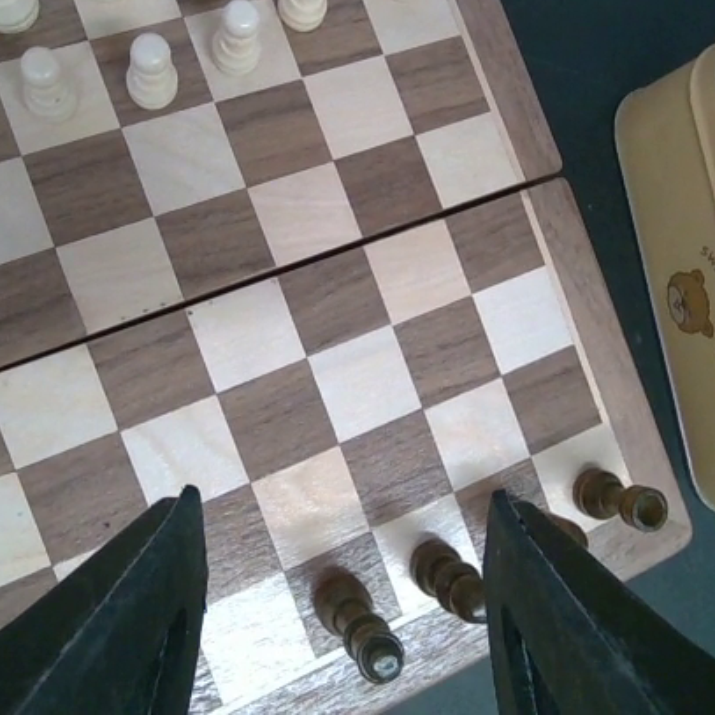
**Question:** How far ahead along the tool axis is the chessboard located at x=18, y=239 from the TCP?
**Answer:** Approximately 118 millimetres.

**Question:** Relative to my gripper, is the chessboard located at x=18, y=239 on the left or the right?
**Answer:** Left.

